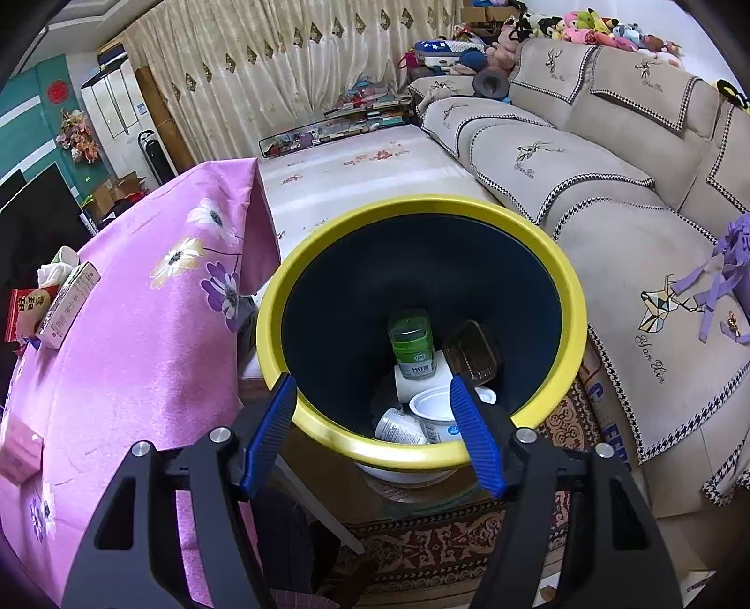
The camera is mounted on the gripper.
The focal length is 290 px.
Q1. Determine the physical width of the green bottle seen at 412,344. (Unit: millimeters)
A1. 49

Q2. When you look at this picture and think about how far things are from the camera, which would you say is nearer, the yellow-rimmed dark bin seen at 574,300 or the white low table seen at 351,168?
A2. yellow-rimmed dark bin

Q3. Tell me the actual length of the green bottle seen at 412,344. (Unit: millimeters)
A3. 87

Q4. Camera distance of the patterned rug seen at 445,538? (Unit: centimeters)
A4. 53.1

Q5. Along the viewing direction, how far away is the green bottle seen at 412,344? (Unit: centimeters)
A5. 32.1

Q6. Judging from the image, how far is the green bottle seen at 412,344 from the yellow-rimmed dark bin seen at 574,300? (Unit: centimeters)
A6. 19.4

